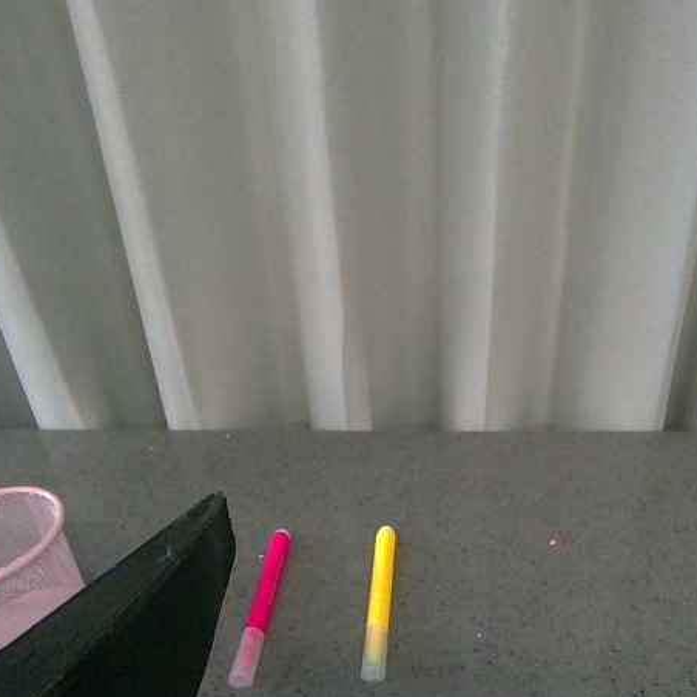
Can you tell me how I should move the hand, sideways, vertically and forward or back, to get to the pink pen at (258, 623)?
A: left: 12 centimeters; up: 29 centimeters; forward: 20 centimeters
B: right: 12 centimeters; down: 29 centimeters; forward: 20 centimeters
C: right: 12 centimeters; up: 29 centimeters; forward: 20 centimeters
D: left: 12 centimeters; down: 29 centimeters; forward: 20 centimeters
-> D
